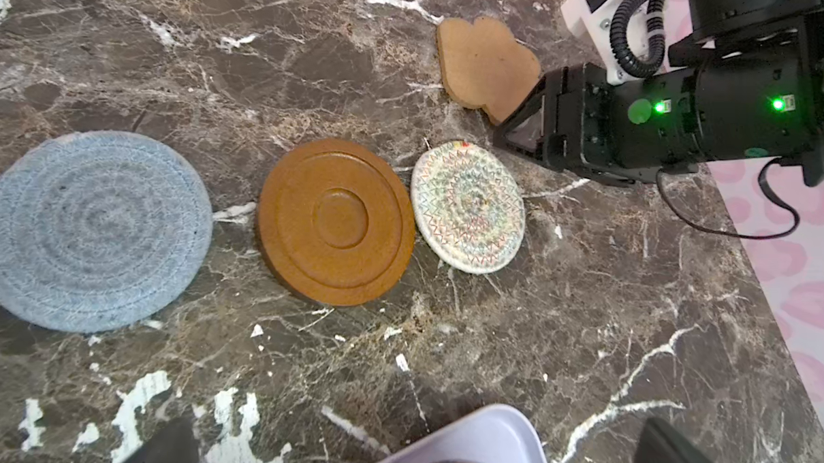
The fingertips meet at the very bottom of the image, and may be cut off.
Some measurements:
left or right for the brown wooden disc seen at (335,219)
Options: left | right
left
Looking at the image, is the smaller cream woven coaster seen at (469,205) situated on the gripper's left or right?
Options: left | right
right
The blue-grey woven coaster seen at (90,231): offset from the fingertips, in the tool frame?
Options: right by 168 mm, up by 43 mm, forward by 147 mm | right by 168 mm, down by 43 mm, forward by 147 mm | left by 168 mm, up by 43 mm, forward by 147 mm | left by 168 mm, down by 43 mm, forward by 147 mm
left by 168 mm, down by 43 mm, forward by 147 mm
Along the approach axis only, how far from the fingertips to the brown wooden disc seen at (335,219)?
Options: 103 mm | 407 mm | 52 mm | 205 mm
205 mm
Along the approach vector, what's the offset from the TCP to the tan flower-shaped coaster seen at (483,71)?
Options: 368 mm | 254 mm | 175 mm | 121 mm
368 mm
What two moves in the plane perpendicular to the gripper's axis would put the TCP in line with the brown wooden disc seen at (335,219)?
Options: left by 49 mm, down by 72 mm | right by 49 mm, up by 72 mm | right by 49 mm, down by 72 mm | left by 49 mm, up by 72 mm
left by 49 mm, down by 72 mm
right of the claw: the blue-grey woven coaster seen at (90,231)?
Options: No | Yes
No
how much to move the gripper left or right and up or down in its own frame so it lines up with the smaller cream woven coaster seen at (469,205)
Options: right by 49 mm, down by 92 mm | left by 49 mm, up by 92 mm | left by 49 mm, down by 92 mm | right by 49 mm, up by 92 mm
right by 49 mm, down by 92 mm
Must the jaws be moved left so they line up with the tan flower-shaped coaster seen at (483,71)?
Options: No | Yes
No
